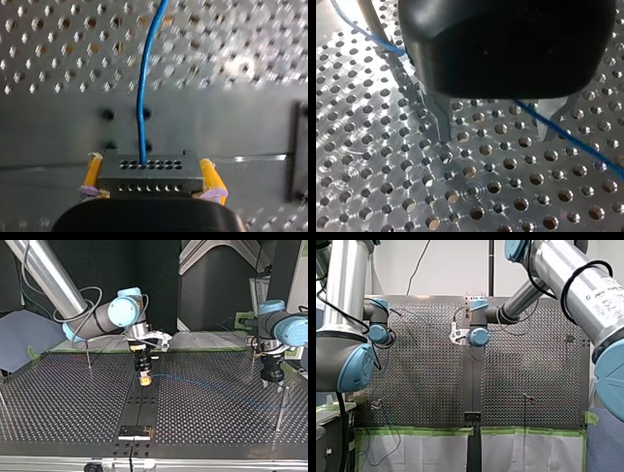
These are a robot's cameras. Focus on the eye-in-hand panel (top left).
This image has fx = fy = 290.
So is the spot at pixel (124,66) further from the camera than 43 centimetres, would you say?
Answer: No
So is the spot at pixel (250,183) further from the camera than 60 centimetres, would you say?
Answer: No
So is the spot at pixel (38,31) further from the camera than 10 centimetres, would you say?
Answer: Yes
So is the spot at pixel (267,161) further from the camera than 20 centimetres, would you say?
Answer: Yes
So is the spot at pixel (171,150) further from the camera than 20 centimetres, would you say?
Answer: Yes
